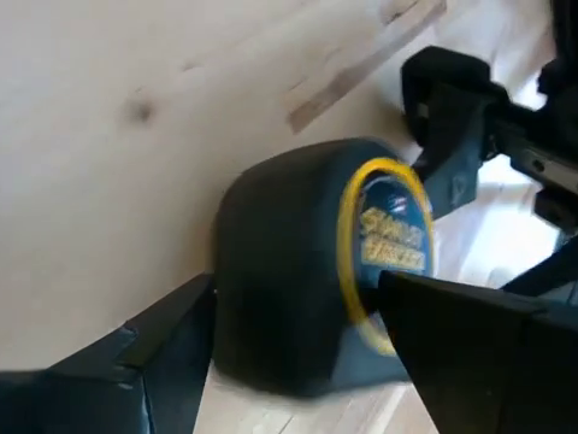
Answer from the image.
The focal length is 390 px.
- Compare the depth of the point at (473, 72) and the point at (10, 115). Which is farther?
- the point at (473, 72)
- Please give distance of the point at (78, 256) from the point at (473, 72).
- 18.6 cm
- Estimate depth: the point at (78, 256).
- 11.1 cm
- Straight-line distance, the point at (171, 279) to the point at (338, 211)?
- 6.3 cm
